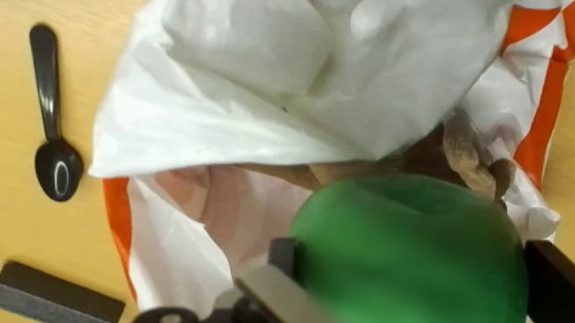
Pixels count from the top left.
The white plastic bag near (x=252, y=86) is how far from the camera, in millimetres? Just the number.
194
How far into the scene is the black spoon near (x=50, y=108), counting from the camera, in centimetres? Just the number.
39.9
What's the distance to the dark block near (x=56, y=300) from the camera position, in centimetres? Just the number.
56.0
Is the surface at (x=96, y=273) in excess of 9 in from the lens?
Yes
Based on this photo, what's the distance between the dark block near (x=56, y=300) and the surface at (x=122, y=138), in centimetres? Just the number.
41.4
